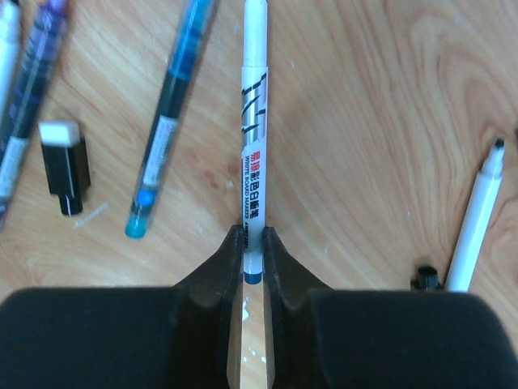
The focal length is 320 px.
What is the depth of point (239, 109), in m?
0.128
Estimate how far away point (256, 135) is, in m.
0.124
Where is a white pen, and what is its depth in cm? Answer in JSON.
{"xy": [255, 121], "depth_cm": 12.2}
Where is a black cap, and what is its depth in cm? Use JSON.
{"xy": [64, 166], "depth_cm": 12.7}
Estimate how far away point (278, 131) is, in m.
0.132
